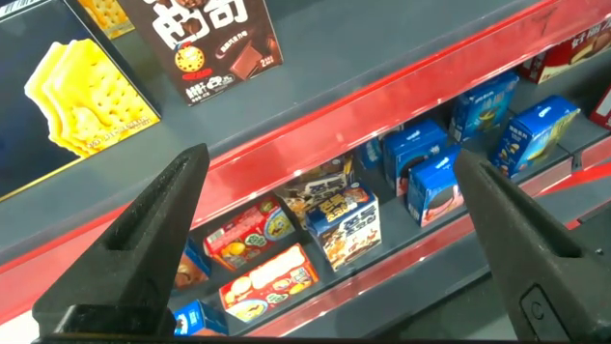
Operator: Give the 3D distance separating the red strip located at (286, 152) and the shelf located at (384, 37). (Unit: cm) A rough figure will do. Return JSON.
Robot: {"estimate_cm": 13}
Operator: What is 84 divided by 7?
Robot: It's 12.
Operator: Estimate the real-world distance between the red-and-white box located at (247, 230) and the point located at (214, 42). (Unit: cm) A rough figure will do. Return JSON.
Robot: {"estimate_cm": 39}
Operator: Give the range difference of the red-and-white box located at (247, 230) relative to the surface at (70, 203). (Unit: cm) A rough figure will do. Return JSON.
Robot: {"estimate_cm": 33}
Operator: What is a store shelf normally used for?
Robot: It is used to hold and display goods for sale.
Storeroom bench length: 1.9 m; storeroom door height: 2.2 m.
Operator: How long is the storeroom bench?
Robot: The storeroom bench is 1.9 m long.
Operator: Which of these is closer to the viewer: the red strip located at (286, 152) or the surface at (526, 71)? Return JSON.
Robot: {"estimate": "red strip located at (286, 152)"}
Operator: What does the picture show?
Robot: Two dark gripper fingers are in front of red-edged shelves stocked with colourful boxed snacks.
